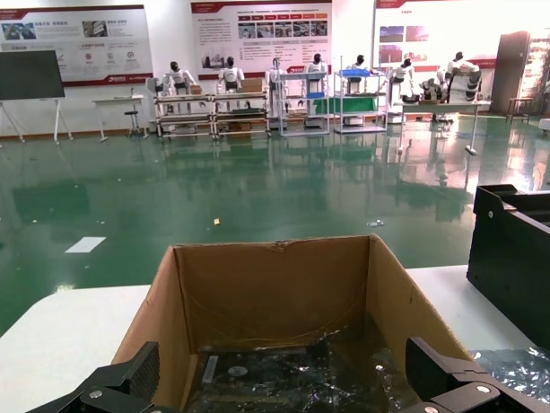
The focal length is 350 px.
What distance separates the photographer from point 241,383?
0.386m

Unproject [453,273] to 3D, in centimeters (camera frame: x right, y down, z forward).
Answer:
(31.4, 11.7, 62.0)

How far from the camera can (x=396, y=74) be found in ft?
20.058

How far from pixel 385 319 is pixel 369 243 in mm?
84

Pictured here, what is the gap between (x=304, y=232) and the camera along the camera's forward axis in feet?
8.809

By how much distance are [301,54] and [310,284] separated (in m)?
6.605

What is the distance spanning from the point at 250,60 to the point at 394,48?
260.6cm

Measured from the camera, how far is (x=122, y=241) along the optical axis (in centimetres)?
263.4

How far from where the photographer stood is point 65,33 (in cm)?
585.0

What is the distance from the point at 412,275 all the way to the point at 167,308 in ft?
1.427

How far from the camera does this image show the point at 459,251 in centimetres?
233.3

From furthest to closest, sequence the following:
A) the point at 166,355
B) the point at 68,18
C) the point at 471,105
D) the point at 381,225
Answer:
the point at 68,18 > the point at 471,105 > the point at 381,225 > the point at 166,355

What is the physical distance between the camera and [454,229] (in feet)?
8.642

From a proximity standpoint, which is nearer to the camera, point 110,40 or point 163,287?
point 163,287

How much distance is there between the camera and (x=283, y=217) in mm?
2948

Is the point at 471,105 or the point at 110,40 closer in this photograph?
the point at 471,105

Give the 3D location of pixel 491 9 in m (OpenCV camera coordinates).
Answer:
(3.760, -3.424, 6.059)

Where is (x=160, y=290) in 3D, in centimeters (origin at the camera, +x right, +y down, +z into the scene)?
(-11.5, 8.4, 35.1)

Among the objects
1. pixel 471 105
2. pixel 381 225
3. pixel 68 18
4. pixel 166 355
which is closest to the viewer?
pixel 166 355

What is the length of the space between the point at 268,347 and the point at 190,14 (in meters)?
6.738

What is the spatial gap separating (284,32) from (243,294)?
6.634 meters

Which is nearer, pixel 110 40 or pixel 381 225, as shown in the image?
pixel 381 225

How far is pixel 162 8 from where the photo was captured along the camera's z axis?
5.925 metres
